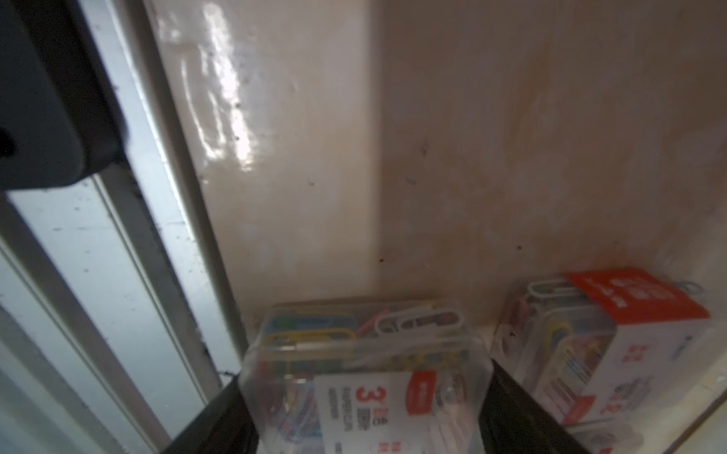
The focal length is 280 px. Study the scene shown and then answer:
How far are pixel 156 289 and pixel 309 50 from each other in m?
0.077

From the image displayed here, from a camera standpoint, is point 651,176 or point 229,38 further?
point 651,176

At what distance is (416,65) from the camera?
0.066m

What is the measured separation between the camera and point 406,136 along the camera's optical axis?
0.239 feet

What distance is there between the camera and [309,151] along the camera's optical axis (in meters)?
0.071

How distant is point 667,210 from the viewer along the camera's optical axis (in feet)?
0.311

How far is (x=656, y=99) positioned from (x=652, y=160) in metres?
0.018

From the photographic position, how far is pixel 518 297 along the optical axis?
99 millimetres

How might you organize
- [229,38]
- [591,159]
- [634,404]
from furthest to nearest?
[634,404] → [591,159] → [229,38]

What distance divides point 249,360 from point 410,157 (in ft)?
0.226

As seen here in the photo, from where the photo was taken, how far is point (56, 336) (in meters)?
0.087

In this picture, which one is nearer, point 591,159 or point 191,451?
point 191,451

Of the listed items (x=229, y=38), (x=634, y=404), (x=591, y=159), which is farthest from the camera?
(x=634, y=404)

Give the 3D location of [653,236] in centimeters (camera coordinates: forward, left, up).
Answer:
(10.0, -10.5, -0.3)

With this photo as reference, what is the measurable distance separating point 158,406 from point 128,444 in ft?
0.094

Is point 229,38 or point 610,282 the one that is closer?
point 229,38

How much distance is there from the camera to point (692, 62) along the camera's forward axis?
7.3 centimetres

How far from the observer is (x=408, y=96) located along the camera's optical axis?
0.069 metres

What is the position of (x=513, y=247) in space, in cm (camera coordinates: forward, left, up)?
(9.4, -5.1, -0.7)

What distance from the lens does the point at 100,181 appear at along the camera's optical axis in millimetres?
69

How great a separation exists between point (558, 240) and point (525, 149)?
3.7 centimetres

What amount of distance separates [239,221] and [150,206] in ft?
0.071

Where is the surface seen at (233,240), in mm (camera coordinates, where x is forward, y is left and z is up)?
(80, 37, -4)
